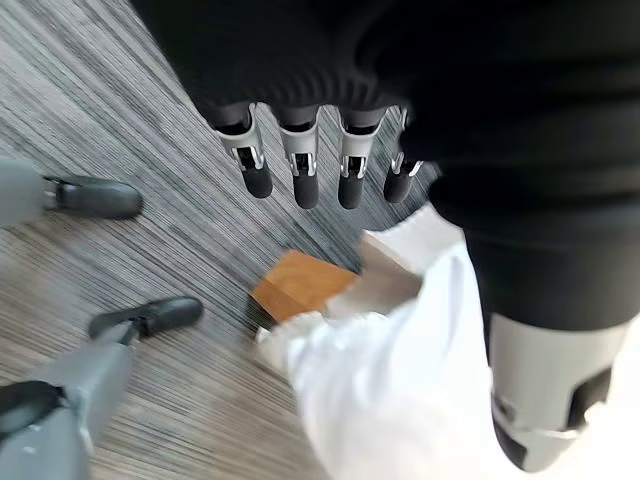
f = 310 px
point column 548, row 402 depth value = 7 centimeters
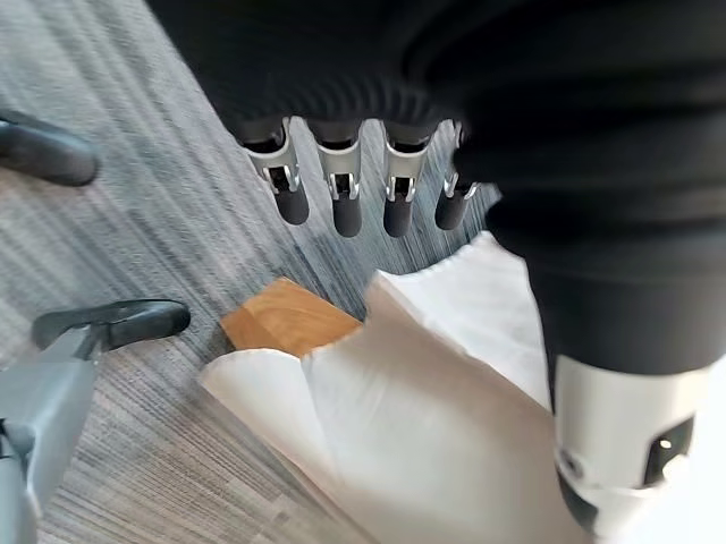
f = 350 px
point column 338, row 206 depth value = 18 centimeters
